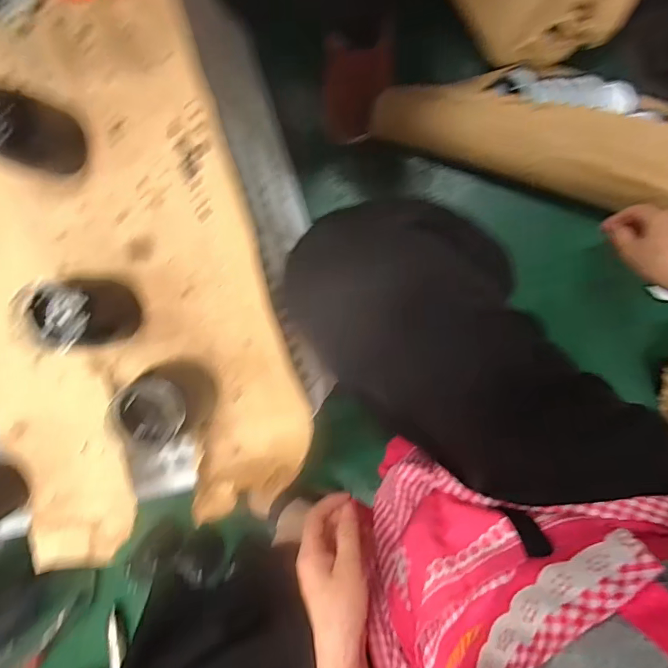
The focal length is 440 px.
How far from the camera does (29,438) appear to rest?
0.462 m

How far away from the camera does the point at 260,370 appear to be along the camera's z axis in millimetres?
398

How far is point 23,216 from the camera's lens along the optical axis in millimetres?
420

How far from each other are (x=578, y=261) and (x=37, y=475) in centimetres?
72.0

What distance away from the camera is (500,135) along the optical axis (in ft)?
1.842

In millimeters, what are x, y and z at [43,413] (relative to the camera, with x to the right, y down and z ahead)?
(-301, 83, 453)

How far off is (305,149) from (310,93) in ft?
0.262

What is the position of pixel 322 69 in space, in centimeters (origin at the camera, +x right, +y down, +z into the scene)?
(-1.7, -38.9, 64.3)

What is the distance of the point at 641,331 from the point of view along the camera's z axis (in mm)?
616

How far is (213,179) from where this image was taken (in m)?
0.389

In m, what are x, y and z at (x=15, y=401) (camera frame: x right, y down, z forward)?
(-0.330, 0.070, 0.453)

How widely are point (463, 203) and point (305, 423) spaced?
45.3 cm

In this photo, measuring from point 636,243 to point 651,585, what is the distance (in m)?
0.386

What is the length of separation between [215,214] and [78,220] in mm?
140

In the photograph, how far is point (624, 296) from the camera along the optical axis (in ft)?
1.989

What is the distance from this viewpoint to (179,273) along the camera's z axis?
410mm

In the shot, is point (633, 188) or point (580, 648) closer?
point (580, 648)

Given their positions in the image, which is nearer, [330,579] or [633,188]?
[330,579]

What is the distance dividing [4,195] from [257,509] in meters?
0.552

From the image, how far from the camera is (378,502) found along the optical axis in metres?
0.549

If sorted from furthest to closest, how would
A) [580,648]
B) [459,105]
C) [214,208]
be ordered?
[459,105] > [214,208] > [580,648]

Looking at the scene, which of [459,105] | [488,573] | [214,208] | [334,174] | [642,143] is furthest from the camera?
[334,174]

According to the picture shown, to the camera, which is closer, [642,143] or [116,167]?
[116,167]
